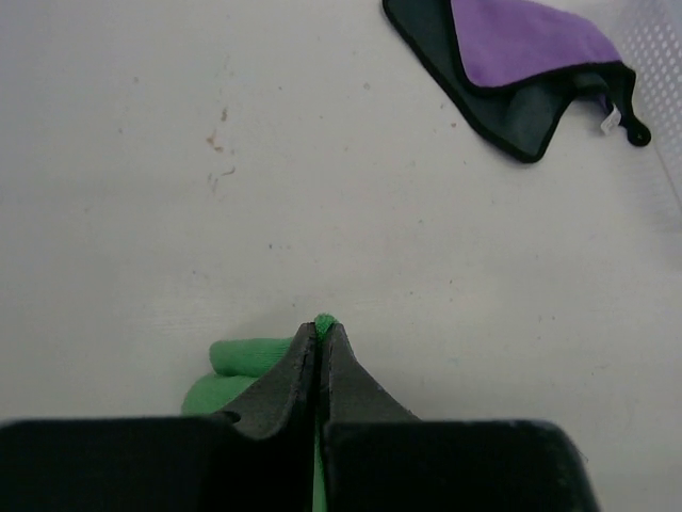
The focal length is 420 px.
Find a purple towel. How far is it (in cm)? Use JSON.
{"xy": [513, 42], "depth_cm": 49.0}
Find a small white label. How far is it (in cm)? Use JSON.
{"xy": [612, 122], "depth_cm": 47.9}
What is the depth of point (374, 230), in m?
0.437
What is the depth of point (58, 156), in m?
0.418
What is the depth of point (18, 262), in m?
0.390
